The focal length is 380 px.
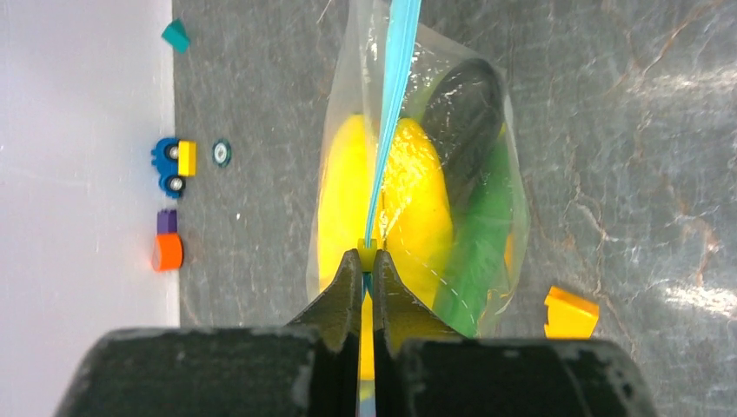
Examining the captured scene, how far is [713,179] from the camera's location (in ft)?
0.86

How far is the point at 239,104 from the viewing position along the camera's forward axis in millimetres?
509

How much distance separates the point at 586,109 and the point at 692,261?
13.6 centimetres

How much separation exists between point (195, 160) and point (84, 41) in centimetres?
20.7

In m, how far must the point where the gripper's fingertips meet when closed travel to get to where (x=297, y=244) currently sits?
0.34

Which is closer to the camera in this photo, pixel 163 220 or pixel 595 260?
pixel 595 260

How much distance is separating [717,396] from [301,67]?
0.49 metres

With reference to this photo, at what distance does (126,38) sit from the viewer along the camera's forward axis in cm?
55.0

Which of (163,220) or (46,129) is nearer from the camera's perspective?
(46,129)

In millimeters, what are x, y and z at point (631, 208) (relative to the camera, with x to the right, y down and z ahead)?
(200, -1, 290)

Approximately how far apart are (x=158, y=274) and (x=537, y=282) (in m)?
0.58

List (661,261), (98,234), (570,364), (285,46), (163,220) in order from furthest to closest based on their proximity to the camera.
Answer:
(163,220) > (98,234) > (285,46) > (661,261) > (570,364)

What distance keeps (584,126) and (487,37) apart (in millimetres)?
116

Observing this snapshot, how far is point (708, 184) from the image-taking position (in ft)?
0.87

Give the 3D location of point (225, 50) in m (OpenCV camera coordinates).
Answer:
(-0.206, -0.220, 0.516)

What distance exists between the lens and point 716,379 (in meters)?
0.27

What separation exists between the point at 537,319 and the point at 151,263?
582mm

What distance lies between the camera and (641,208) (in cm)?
28.6

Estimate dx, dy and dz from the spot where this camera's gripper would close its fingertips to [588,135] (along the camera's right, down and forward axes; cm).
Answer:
(17.5, -7.8, 15.1)

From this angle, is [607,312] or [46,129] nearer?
[607,312]

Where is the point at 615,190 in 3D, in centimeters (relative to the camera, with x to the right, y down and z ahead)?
(19.0, -1.5, 29.4)

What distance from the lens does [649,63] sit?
277 millimetres

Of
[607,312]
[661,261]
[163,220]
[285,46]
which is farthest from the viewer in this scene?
[163,220]

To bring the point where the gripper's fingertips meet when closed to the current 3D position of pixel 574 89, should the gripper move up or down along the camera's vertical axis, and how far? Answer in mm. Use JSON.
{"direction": "up", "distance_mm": 116}

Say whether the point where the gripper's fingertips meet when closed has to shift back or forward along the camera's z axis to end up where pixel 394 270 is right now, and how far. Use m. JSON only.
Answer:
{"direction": "back", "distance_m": 0.032}

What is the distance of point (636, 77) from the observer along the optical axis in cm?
28.2

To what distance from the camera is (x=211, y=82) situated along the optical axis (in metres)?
0.54
